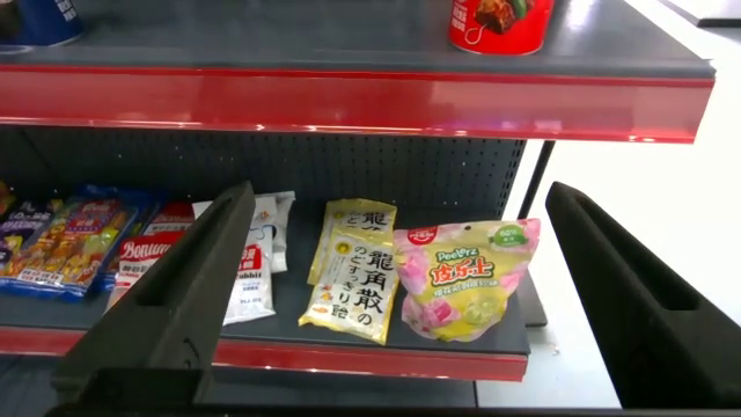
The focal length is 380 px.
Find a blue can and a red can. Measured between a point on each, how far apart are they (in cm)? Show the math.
Blue can: at (39, 22), depth ≈ 25.6 cm
Red can: at (498, 27), depth ≈ 23.5 cm
Difference in the image plane ≈ 30.5 cm
Depth difference = 25.6 - 23.5 = 2.1 cm
Distance = sqrt(difference in the image plane^2 + depth difference^2) = sqrt(30.5^2 + 2.1^2) = 30.6 cm
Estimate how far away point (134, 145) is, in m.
0.681
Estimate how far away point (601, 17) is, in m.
0.297
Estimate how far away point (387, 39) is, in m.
0.272
